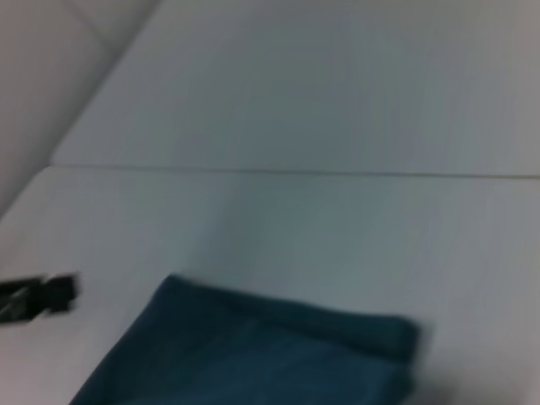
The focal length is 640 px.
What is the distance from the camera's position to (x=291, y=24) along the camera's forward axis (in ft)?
2.516

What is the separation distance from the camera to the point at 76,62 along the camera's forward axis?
95.0 cm

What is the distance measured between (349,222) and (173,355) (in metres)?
0.169

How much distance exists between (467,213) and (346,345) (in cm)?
12.6

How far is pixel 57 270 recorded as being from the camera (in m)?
0.706

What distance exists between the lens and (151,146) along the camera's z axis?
2.540 feet

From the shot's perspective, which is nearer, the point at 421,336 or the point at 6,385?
the point at 421,336

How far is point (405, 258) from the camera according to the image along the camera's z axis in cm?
44.1

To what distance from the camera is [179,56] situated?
89.6cm

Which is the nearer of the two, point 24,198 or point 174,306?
point 174,306

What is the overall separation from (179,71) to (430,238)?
0.524 m

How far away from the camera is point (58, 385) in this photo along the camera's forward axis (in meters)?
0.568

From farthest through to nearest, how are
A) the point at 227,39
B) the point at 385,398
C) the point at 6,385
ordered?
the point at 227,39 → the point at 6,385 → the point at 385,398

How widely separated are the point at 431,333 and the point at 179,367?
18.7 cm

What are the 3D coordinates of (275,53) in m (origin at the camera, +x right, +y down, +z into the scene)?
(0.007, -0.173, 0.745)

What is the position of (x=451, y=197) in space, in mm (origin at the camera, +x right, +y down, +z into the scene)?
(129, -3, 454)

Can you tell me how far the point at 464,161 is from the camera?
0.471m
